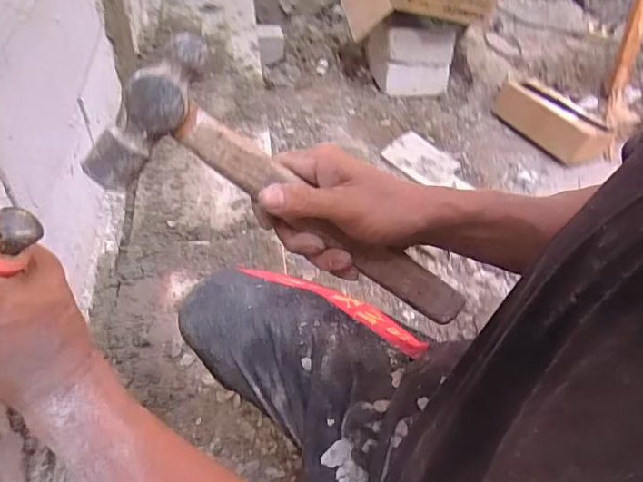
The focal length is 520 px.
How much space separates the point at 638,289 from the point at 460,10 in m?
1.28

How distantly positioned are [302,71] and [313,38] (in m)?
0.24

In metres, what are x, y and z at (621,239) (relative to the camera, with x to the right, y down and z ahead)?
(0.128, -0.001, 0.220)

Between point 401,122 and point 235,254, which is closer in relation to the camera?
point 235,254

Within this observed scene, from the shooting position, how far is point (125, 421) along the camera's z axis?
1.015 ft

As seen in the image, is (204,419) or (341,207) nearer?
(341,207)

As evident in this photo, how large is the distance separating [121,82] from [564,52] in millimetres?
1340

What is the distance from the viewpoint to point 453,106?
1.53 m

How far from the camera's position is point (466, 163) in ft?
4.53

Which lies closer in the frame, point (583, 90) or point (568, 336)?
point (568, 336)

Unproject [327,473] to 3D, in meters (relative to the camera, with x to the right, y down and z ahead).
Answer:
(0.006, 0.233, 0.523)

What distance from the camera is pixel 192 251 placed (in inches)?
39.70

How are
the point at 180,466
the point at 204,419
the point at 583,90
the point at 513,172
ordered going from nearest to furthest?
the point at 180,466
the point at 204,419
the point at 513,172
the point at 583,90

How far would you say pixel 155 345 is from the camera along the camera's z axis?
0.86 meters

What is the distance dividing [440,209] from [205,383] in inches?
22.05

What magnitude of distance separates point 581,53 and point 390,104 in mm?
699

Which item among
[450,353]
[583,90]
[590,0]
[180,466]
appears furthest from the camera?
[590,0]

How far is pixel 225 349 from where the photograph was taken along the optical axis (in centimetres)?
60.3

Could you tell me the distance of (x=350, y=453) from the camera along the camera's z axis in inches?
20.90

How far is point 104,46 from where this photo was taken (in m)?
1.11

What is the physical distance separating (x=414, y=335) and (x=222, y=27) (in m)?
1.41

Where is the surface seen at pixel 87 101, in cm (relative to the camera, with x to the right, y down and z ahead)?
(-43.9, -26.3, 99.0)

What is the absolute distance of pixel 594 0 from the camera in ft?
6.14
